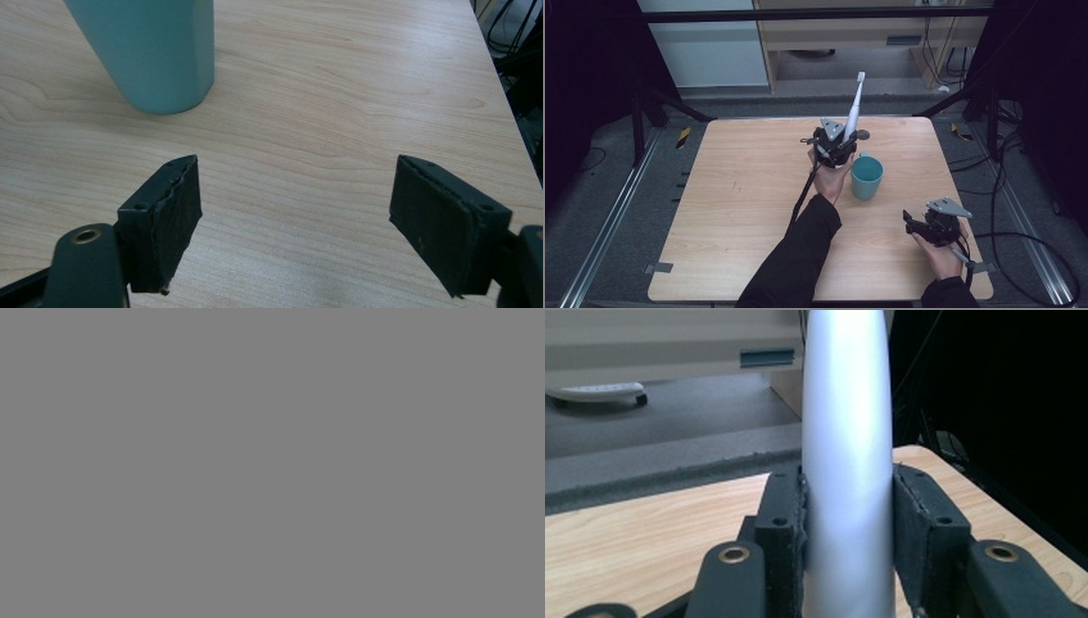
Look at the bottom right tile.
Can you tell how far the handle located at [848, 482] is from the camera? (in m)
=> It's roughly 0.092 m from the lens.
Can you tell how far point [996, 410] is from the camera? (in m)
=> It's roughly 1.231 m from the lens.
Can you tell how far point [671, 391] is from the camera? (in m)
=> It's roughly 1.932 m from the lens.
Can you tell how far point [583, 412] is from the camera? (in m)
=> It's roughly 1.651 m from the lens.
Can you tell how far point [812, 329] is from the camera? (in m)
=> It's roughly 0.101 m from the lens.
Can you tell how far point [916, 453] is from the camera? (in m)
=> It's roughly 0.503 m from the lens.
